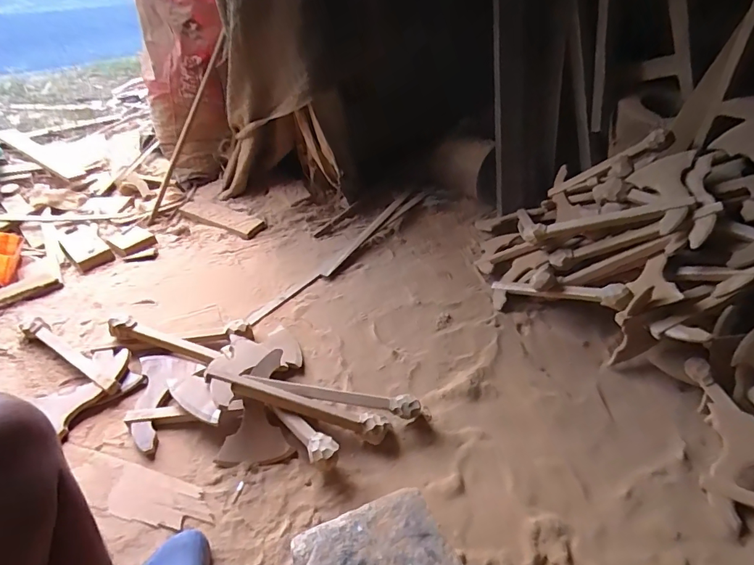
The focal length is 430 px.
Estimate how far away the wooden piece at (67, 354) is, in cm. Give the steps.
Edges: (24, 323), (119, 388)
True size: about 27.2 cm
Size in pixels = sqrt((119 - 24)^2 + (388 - 323)^2) = 115 px
Distance from the camera = focal length * true size / size in pixels = 430 * 27.2 / 115 = 101.7 cm
